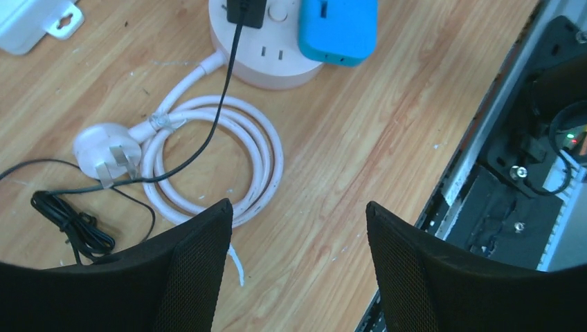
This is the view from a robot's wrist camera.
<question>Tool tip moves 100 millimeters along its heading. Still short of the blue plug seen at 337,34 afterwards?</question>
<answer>Yes.</answer>
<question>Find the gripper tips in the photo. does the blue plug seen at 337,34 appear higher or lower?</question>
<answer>Higher.</answer>
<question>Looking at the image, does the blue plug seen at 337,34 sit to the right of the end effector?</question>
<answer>Yes.</answer>
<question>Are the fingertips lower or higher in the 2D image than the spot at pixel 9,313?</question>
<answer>Higher.</answer>
